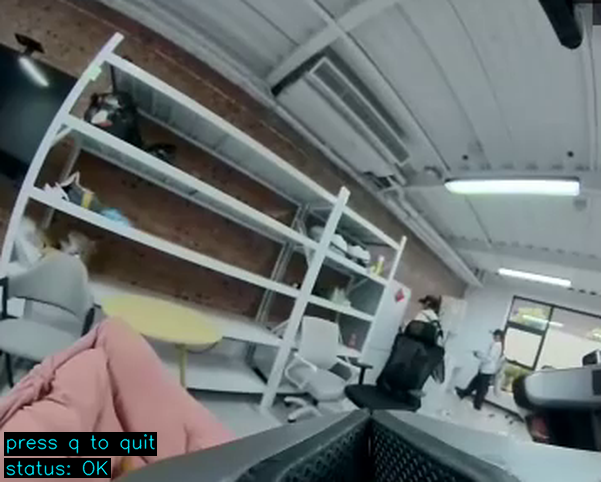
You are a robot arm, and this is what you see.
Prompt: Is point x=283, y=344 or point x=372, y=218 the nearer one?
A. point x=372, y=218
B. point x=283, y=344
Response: B

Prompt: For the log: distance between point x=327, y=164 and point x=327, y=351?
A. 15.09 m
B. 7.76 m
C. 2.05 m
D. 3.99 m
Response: C

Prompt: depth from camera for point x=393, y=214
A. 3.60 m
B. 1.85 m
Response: A

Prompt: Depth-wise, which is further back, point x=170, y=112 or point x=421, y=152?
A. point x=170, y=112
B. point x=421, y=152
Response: B

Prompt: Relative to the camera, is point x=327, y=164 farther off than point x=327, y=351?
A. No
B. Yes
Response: B

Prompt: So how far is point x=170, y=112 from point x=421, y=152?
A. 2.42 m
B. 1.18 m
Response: A

